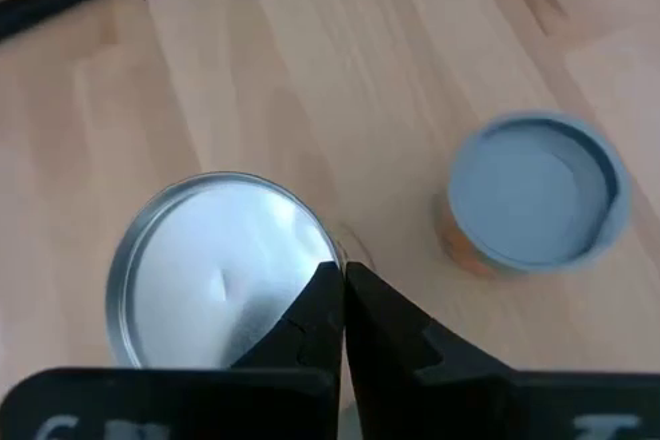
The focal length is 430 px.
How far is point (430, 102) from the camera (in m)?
0.240
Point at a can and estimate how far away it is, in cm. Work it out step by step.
Location: (225, 245)
Endpoints: (115, 356), (287, 191)
Size in the image = √((287 - 115)² + (356 - 191)²) = 238 px
Real size ≈ 6.9 cm
Distance from the camera = focal length · real size / size in the image = 430 · 6.9 / 238 = 12.5 cm
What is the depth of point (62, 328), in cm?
29.9
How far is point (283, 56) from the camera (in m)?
0.264
